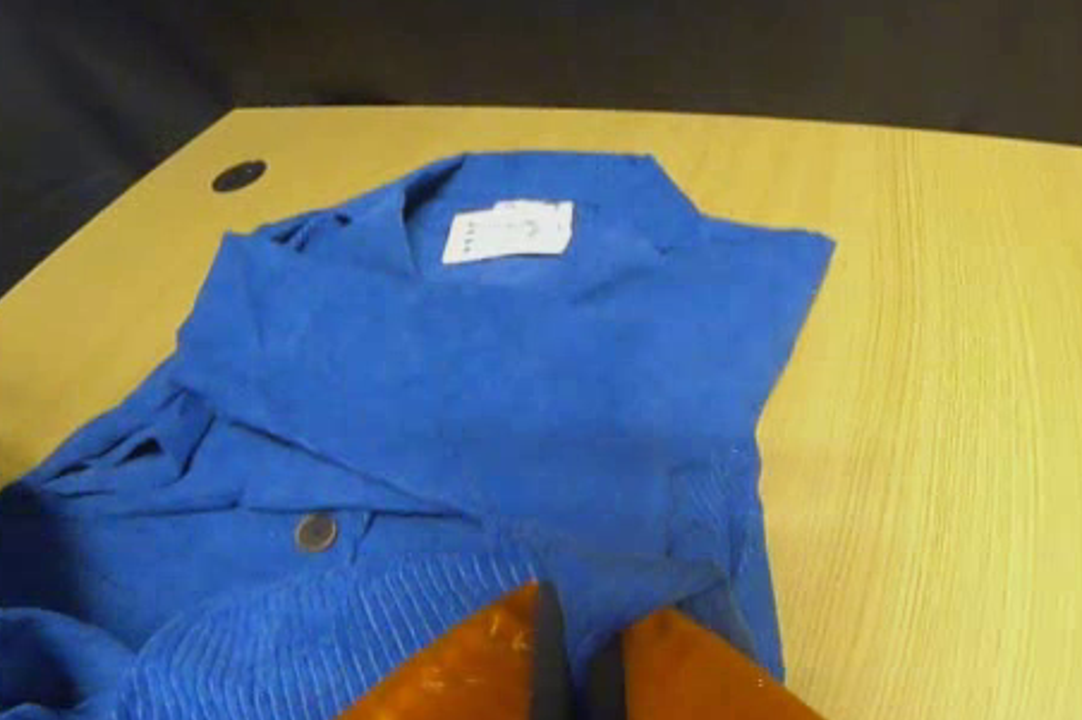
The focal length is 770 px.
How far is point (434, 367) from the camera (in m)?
0.387
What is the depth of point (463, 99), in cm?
67.2
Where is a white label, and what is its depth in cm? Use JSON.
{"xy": [506, 233], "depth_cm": 49.5}
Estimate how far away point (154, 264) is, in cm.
57.1
